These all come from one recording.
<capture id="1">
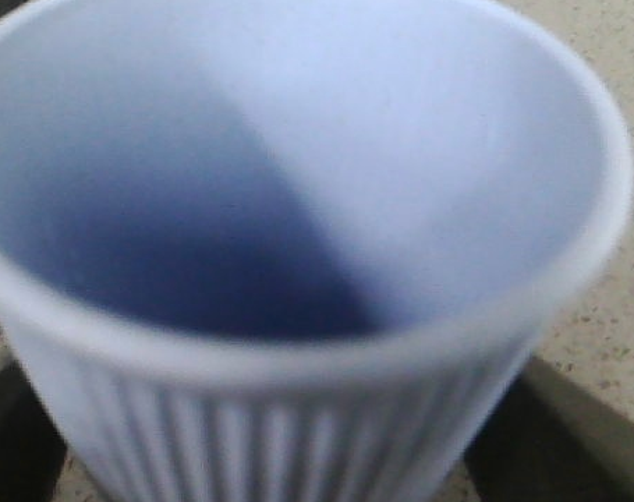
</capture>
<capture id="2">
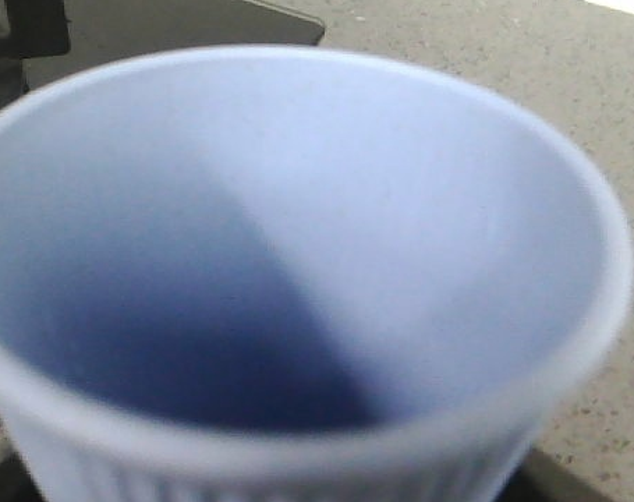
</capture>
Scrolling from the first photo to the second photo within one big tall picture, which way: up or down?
up
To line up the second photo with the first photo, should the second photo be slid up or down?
up
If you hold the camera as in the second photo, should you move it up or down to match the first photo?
down
